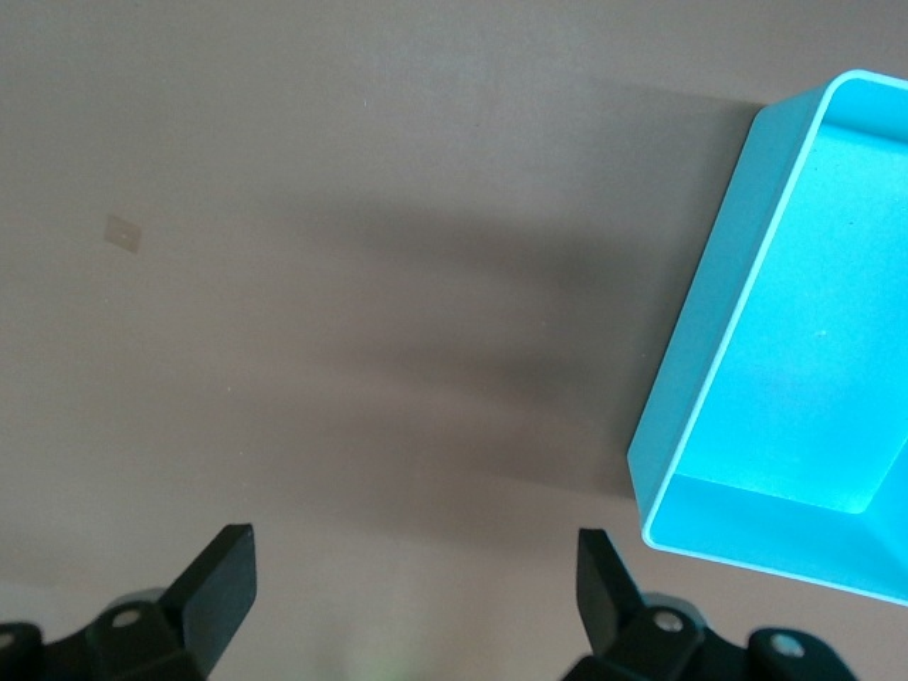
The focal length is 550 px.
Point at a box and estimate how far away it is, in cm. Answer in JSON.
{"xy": [768, 457], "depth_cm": 47.5}
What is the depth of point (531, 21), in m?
0.378
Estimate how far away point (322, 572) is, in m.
0.551
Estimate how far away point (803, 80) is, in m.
0.379
